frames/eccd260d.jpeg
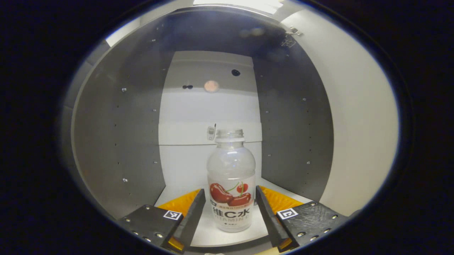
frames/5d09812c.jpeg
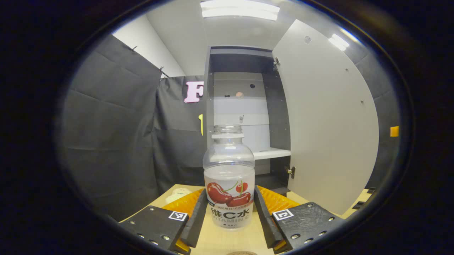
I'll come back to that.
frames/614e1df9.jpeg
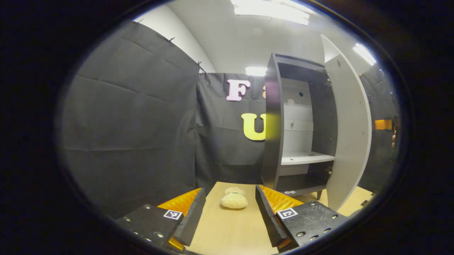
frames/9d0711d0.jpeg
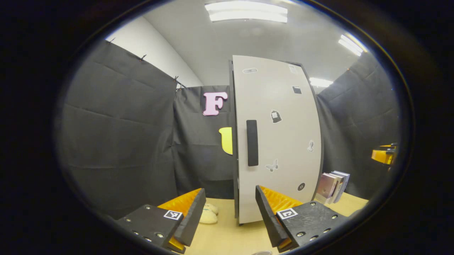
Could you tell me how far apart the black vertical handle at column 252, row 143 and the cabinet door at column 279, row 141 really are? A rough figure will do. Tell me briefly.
Close to 0.12 metres.

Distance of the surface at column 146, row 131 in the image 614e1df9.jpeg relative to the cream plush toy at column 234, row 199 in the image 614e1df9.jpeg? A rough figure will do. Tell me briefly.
0.76 metres

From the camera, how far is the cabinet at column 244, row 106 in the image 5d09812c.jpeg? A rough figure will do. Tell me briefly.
0.73 metres or so.

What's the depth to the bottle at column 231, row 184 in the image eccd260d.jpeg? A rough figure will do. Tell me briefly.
0.11 metres or so.

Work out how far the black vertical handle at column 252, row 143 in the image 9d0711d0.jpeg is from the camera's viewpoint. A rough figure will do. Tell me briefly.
That's 0.41 metres.

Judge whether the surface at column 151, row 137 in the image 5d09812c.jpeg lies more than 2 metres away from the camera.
no

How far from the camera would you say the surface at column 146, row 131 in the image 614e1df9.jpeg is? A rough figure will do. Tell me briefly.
The surface at column 146, row 131 in the image 614e1df9.jpeg sits about 0.66 metres away.

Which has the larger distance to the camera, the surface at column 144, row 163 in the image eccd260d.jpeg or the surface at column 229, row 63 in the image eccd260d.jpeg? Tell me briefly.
It's the surface at column 229, row 63 in the image eccd260d.jpeg.

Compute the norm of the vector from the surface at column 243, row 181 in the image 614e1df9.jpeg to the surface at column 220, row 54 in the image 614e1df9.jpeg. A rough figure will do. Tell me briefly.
They're about 3.24 metres apart.

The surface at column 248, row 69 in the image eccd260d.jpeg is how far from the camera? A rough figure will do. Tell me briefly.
I'd say 0.44 metres.

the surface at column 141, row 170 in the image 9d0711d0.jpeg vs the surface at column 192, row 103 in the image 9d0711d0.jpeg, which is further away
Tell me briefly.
My answer is the surface at column 192, row 103 in the image 9d0711d0.jpeg.

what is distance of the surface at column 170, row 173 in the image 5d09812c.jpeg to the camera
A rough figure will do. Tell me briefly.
1.03 metres.

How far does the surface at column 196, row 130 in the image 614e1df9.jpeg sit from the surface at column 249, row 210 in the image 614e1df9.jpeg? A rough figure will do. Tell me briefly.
Straight line: 0.99 metres.

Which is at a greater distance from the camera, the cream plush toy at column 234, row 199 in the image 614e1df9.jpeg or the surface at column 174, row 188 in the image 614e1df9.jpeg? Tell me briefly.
The surface at column 174, row 188 in the image 614e1df9.jpeg is more distant.

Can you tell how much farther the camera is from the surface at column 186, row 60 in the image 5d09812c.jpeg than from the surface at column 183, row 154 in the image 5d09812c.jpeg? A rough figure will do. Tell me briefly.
Approximately 1.45 metres.

